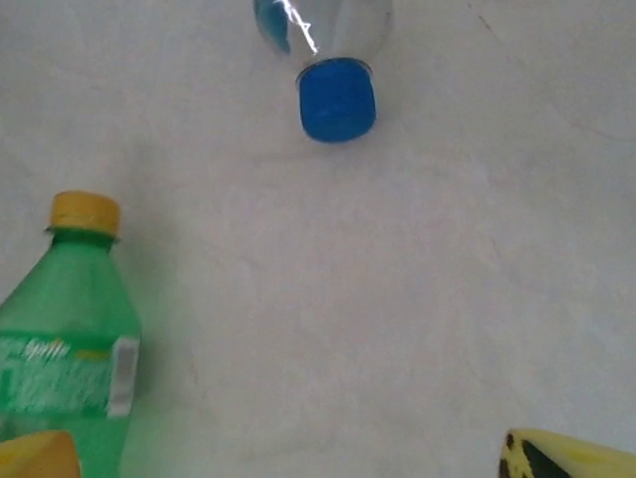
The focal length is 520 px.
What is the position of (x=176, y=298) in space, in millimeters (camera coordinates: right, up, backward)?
(-68, -29, -242)

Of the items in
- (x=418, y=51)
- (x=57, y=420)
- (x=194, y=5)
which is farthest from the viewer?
(x=194, y=5)

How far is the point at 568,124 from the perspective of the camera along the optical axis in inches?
8.56

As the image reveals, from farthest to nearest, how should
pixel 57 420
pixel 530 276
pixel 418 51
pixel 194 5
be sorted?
pixel 194 5 → pixel 418 51 → pixel 530 276 → pixel 57 420

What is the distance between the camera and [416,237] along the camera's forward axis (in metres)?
0.221

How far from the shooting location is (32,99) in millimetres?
294

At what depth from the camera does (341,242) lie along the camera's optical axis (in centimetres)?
22.9

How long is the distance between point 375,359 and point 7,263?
0.208 meters

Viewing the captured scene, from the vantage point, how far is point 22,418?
0.593 feet

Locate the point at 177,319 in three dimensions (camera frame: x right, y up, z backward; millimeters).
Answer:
(-67, -38, -239)

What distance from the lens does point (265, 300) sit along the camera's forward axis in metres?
0.231

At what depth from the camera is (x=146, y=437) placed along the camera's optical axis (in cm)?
22.9

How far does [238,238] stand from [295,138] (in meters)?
0.054

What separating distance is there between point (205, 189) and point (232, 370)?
89 millimetres

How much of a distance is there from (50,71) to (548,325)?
29.4 cm

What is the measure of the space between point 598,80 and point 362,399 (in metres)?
0.161

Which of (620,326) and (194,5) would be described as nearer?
(620,326)

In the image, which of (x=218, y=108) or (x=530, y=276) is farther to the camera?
(x=218, y=108)

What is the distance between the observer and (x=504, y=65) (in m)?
0.230

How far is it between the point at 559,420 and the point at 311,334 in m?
0.100

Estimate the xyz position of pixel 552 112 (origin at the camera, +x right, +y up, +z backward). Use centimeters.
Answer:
(9.6, 5.2, -22.0)

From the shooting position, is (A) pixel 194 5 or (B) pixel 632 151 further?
(A) pixel 194 5

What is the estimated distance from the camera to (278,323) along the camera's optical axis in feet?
0.744
